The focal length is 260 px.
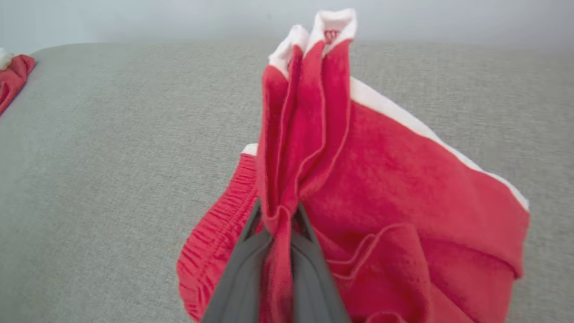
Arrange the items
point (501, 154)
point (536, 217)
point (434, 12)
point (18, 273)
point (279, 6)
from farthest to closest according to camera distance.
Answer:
point (279, 6)
point (434, 12)
point (18, 273)
point (501, 154)
point (536, 217)

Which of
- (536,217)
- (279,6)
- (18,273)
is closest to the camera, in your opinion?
(536,217)

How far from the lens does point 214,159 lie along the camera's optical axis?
0.679 ft

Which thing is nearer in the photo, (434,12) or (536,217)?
(536,217)

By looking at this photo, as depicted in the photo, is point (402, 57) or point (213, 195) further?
point (402, 57)

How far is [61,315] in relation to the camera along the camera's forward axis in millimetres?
176

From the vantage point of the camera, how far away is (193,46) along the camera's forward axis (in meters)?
0.300

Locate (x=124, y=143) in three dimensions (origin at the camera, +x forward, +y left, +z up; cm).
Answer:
(23.4, 15.0, 1.6)

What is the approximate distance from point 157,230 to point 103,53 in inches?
11.15

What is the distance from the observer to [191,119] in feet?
0.764

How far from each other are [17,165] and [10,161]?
17 millimetres

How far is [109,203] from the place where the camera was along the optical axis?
0.676ft

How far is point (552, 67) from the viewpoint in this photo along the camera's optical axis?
209 millimetres

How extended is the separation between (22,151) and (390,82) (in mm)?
381

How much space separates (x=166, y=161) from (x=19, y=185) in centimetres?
16.8

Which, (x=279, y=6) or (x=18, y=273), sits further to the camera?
(x=279, y=6)

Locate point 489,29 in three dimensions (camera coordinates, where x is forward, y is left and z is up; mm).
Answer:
(336, -266, 174)

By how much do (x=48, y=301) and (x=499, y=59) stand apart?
1.356 feet

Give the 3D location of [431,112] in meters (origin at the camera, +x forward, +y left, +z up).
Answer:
(0.200, -0.111, 0.037)

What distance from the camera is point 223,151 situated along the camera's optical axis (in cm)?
20.9

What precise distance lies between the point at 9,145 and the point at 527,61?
1.734 feet

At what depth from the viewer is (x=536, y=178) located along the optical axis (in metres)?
0.164

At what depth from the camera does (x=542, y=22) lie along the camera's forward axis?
1.004ft
